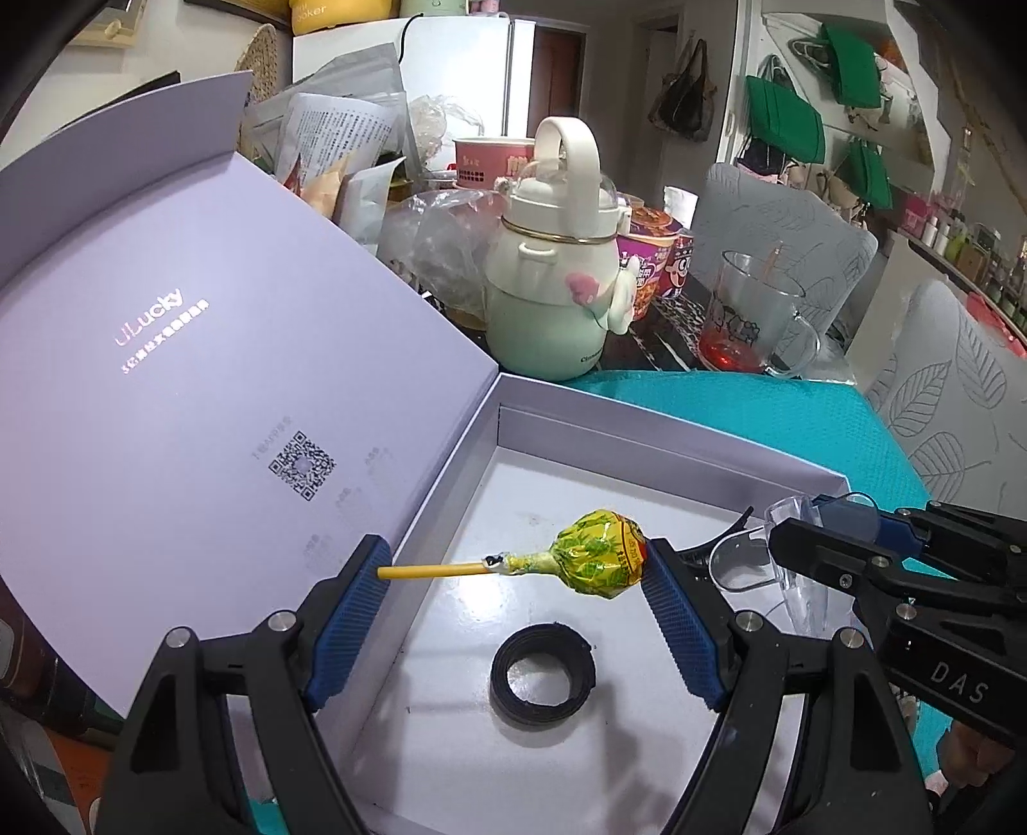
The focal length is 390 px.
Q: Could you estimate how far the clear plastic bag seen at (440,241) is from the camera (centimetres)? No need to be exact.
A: 25 centimeters.
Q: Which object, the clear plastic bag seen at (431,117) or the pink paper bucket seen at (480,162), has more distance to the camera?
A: The clear plastic bag.
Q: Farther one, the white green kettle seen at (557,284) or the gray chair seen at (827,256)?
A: The gray chair.
